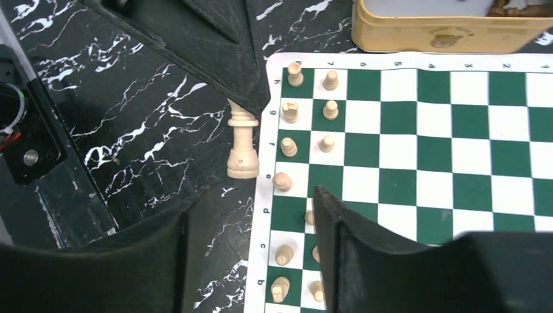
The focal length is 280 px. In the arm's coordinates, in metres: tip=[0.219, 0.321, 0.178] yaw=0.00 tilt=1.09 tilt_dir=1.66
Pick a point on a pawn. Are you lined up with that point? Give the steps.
Pawn: pixel (330, 79)
Going straight down, the gripper lands at: (290, 206)
Offset right in the picture: about 0.047 m
Offset up in the picture: about 0.130 m
Picture right, in the arm's axes = (cos(yaw), sin(yaw)) = (cos(0.00), sin(0.00)) = (1.000, 0.000)
Picture up, in the arm's axes = (-sin(yaw), cos(yaw)) = (0.000, 1.000)
Move = offset right * picture right + offset up * picture up = 0.047 * (1.000, 0.000) + 0.130 * (0.000, 1.000) = (0.047, 0.130) m
Goal = tip + move = (0.219, 0.321) + (0.047, 0.130) = (0.266, 0.451) m
Distance to move = sqrt(0.047^2 + 0.130^2) = 0.138 m
Lined up (within 0.02 m)? 0.138 >= 0.02, so no
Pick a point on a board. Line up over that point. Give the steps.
Board: pixel (436, 165)
Going straight down, the gripper lands at: (290, 206)
Offset right in the picture: about 0.152 m
Offset up in the picture: about 0.039 m
Picture right, in the arm's axes = (cos(yaw), sin(yaw)) = (cos(0.00), sin(0.00)) = (1.000, 0.000)
Picture up, in the arm's axes = (-sin(yaw), cos(yaw)) = (0.000, 1.000)
Move = offset right * picture right + offset up * picture up = 0.152 * (1.000, 0.000) + 0.039 * (0.000, 1.000) = (0.152, 0.039) m
Goal = tip + move = (0.219, 0.321) + (0.152, 0.039) = (0.371, 0.360) m
Distance to move = sqrt(0.152^2 + 0.039^2) = 0.157 m
Already lined up (within 0.02 m)? 0.157 >= 0.02, so no
